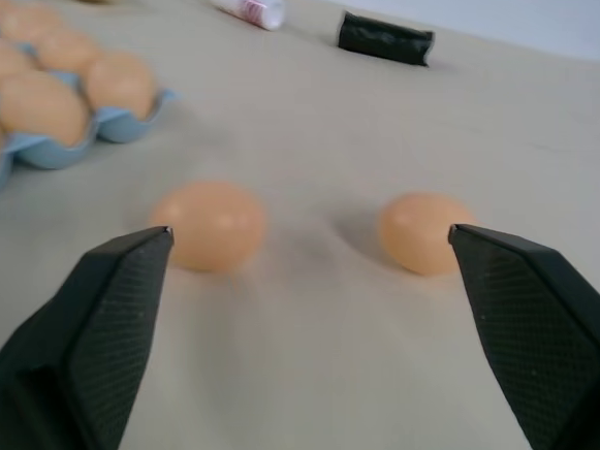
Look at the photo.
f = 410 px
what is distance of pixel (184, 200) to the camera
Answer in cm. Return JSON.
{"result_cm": 16.6}
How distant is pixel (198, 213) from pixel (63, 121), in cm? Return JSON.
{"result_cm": 10.5}
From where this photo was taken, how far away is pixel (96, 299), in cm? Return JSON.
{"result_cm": 6.3}
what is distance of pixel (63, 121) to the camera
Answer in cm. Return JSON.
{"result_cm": 20.6}
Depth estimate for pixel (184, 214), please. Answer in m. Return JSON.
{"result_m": 0.163}
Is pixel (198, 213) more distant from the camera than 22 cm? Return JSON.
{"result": false}
